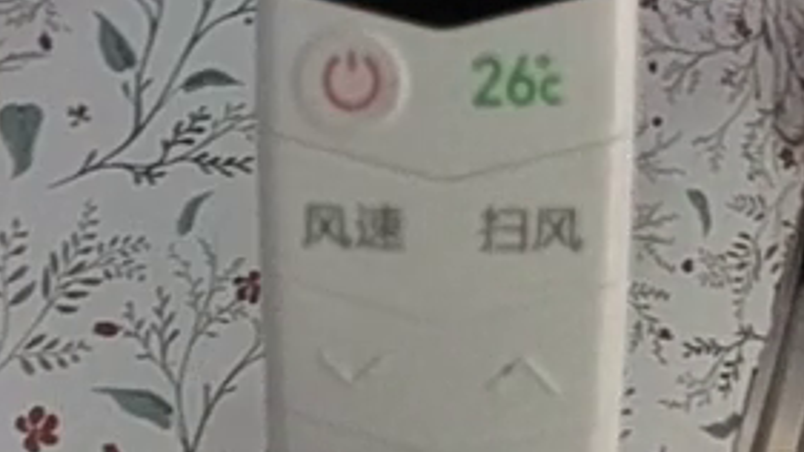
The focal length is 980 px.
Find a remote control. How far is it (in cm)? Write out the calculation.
Pixel: (447, 113)
Opposite edges: (264, 256), (625, 256)
Apparent size = 625 − 264 = 361 px
Actual size ≈ 2.7 cm
Distance = focal length × actual size / apparent size = 980 × 2.7 / 361 = 7.3 cm
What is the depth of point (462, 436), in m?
0.073
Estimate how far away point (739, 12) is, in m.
0.607
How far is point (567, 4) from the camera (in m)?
0.068
